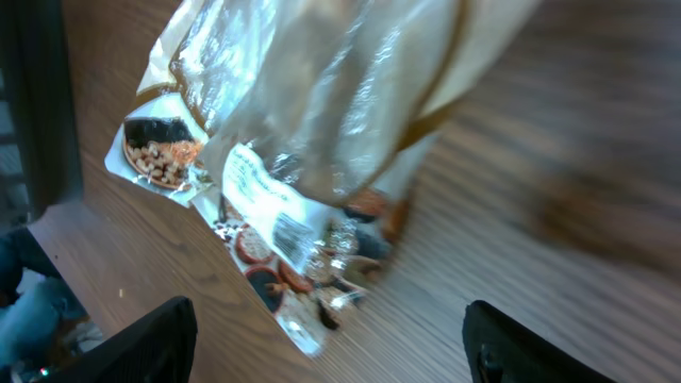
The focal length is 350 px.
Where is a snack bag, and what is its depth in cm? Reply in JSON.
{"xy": [317, 84], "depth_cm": 11.8}
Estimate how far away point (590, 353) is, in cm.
11.1
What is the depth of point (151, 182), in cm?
17.7
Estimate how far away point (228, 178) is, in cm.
14.2
